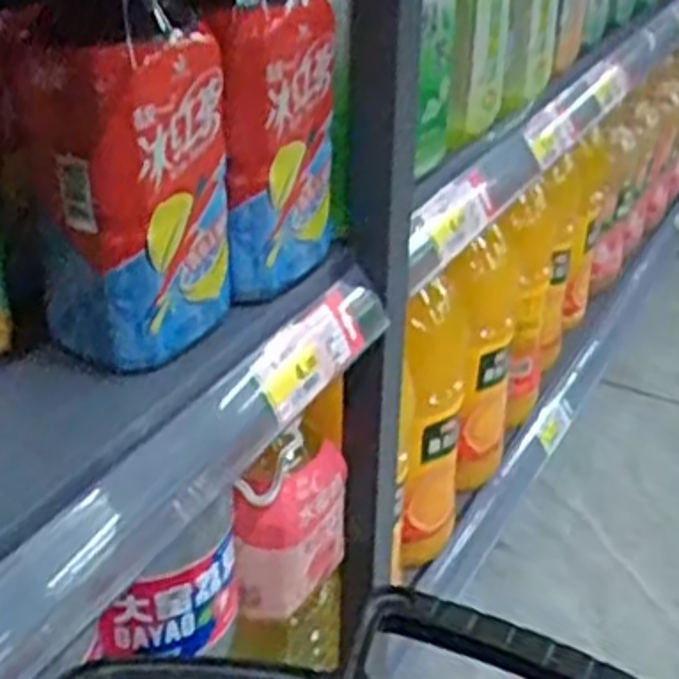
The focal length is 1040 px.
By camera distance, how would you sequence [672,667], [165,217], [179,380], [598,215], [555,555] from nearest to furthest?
[165,217]
[179,380]
[672,667]
[555,555]
[598,215]

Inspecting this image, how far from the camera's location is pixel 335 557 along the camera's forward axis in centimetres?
74.4

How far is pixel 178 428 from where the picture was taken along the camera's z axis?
538 millimetres

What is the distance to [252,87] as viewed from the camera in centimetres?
51.3

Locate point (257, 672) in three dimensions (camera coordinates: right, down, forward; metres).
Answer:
(-0.039, 0.158, 0.498)

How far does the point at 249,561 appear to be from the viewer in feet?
2.213

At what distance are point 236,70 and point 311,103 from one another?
0.054 meters

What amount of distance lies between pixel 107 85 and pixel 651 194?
1170mm

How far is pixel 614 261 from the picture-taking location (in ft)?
4.699

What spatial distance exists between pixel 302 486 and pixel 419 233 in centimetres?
18.4

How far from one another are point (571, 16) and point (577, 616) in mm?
594

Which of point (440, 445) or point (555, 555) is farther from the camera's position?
point (555, 555)

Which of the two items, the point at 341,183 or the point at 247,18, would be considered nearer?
the point at 247,18

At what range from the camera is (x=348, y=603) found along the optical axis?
77.2cm

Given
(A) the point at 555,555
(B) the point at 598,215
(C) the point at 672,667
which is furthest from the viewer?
(B) the point at 598,215

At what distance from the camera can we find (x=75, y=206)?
0.473m

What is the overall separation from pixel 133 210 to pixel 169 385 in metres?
0.101

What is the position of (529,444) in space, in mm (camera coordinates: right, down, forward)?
(210, 115, 1152)

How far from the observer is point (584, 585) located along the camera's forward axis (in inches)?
43.83

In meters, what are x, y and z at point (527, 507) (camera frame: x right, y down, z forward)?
(0.213, 0.191, 1.183)

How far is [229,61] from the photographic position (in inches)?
20.24

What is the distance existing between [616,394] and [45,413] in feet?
3.393
